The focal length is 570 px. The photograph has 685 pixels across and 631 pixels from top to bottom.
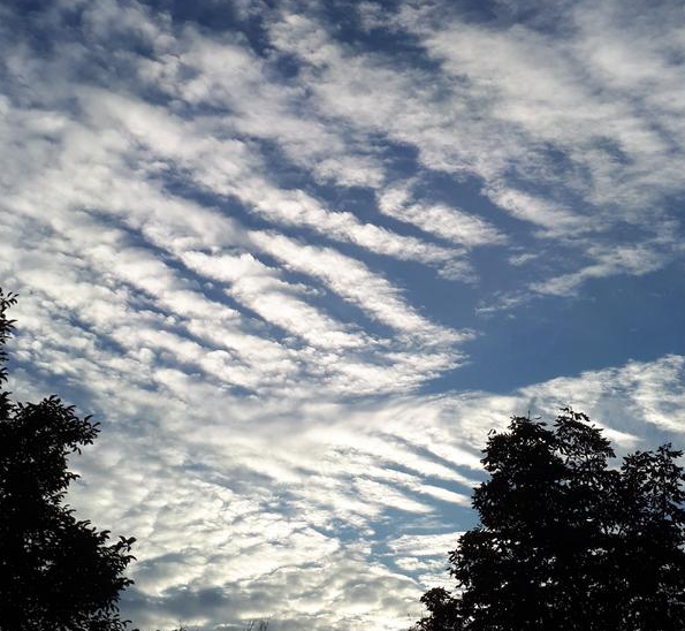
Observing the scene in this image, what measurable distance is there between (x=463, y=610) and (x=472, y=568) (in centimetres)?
163

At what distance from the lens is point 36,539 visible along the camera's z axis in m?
16.7

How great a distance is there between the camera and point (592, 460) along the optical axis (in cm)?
2243

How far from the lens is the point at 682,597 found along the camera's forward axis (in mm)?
19430

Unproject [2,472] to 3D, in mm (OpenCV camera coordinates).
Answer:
(-9710, 4540, 16786)

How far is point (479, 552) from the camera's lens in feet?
71.5

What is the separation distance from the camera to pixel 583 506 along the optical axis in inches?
837

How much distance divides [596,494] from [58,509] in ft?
61.6

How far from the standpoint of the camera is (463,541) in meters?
22.3

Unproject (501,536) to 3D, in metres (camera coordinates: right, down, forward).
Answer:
(6.20, 8.61, 21.77)

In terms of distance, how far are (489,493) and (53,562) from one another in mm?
15480

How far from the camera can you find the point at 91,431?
1918 cm

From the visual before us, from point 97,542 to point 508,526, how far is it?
48.0ft

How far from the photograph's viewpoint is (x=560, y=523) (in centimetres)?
2081

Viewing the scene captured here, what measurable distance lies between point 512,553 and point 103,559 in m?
14.3

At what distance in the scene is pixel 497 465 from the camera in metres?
23.1

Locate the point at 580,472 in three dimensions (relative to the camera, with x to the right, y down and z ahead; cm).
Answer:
(945, 625, 2209)
